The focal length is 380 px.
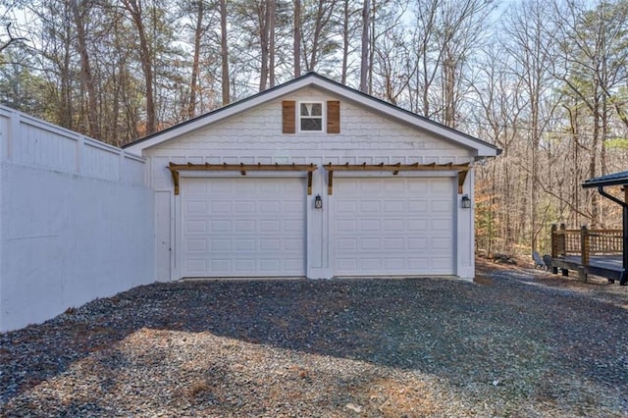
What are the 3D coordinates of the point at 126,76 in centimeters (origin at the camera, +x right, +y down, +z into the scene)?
(-711, -503, 1432)

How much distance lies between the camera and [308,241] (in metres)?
8.25

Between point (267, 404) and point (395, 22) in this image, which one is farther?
point (395, 22)

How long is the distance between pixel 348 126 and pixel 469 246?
375 cm

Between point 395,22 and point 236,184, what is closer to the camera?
point 236,184

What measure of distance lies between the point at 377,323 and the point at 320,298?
1.49 meters

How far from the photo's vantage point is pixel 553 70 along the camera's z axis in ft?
55.4

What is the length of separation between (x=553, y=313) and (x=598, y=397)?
3.06 meters

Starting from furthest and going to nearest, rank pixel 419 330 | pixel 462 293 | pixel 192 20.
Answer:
pixel 192 20, pixel 462 293, pixel 419 330

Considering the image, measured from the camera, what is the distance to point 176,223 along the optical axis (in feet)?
26.9

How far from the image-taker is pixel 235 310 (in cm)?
561

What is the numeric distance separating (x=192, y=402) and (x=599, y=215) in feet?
62.4

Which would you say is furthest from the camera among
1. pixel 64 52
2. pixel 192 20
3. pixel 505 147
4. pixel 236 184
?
pixel 505 147

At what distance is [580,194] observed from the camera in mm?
17625

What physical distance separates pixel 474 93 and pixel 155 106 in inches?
566

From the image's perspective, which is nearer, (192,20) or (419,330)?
(419,330)

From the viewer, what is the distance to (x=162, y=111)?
1566 cm

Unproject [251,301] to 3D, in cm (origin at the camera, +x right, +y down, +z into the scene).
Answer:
(-102, 152, 618)

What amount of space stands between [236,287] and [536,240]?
15.5 metres

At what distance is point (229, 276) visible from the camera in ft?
27.1

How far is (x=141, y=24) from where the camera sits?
13336 mm

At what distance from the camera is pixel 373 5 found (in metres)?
15.8

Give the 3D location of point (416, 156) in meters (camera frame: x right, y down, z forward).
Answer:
(2.26, -1.15, 8.32)
